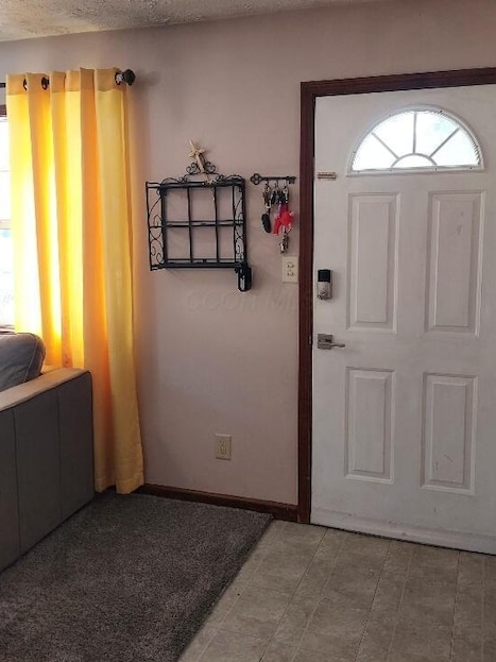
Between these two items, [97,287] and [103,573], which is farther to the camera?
[97,287]

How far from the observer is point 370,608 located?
2.43 meters

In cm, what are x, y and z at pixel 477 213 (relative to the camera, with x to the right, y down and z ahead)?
(94, -48, 258)

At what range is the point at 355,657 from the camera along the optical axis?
2165mm

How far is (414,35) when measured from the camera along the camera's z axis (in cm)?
257

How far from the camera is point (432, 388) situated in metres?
2.77

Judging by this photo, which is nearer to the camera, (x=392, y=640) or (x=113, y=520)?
(x=392, y=640)

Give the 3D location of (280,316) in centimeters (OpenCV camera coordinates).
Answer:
(15, -7, 295)

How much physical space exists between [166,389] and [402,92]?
178cm

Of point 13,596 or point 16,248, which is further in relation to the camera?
point 16,248

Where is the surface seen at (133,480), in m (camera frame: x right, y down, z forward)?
(-0.58, 0.76, 3.27)

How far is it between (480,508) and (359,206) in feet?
4.59

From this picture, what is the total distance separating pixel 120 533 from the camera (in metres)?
2.93

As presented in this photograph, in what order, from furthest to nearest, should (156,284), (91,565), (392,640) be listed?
1. (156,284)
2. (91,565)
3. (392,640)

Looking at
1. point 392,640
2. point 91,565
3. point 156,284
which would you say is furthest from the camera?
point 156,284

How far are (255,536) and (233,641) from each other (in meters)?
0.70

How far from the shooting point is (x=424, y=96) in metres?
2.58

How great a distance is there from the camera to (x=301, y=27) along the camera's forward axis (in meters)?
2.72

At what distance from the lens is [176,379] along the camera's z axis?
10.5 ft

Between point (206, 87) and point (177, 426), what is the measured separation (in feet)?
5.43

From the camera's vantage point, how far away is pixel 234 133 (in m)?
2.90

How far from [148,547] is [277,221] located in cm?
154

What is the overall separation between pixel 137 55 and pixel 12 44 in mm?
745
